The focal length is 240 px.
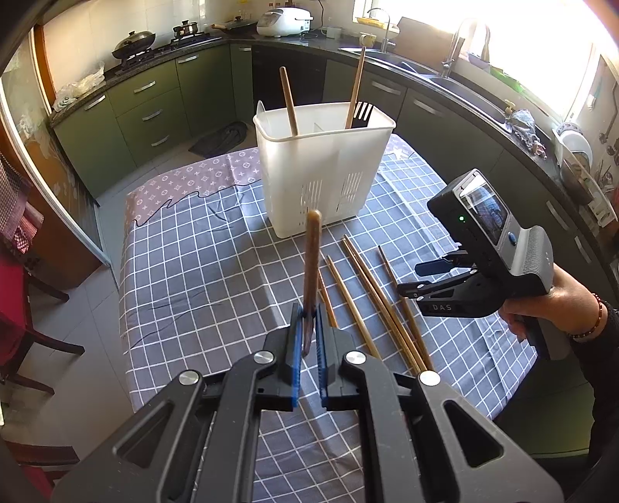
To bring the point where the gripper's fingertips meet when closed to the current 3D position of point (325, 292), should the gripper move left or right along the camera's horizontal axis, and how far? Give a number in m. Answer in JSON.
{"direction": "right", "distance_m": 0.022}

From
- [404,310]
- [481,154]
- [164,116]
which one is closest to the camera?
[404,310]

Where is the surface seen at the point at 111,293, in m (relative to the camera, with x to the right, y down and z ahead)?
(-1.039, 0.214, 0.933)

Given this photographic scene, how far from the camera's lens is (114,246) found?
107.6 centimetres

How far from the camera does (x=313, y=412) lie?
0.210 metres

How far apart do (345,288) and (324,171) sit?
13.8 cm

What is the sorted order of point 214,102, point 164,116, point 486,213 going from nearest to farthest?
1. point 486,213
2. point 164,116
3. point 214,102

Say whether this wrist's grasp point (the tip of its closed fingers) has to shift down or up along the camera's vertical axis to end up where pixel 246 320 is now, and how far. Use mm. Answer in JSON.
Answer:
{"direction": "down", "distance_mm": 41}

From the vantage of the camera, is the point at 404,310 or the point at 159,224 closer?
the point at 404,310

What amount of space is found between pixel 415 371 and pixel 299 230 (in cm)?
23.3

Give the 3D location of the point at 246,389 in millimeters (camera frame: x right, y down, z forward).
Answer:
(-18, 41, 62)

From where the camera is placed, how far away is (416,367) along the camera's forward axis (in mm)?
236

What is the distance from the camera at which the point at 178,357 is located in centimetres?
22.7

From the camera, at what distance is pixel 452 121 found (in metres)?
0.606

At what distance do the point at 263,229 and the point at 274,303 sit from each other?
10.8cm

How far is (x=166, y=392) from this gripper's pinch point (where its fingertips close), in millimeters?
87

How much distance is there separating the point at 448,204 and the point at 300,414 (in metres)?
0.241

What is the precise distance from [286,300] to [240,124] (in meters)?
1.873

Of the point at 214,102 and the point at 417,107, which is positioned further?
the point at 214,102

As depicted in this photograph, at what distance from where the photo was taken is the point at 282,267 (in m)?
0.297

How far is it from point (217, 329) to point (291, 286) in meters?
0.103

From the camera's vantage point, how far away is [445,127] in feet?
2.109

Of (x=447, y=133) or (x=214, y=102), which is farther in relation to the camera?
(x=214, y=102)

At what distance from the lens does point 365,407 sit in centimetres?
5.9

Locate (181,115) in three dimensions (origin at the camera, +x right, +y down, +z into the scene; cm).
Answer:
(-87.8, -96.6, 128.6)

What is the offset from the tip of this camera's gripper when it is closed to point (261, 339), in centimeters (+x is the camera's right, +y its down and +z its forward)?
(-5.1, 6.0, 11.9)

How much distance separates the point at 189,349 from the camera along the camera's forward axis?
0.233 metres
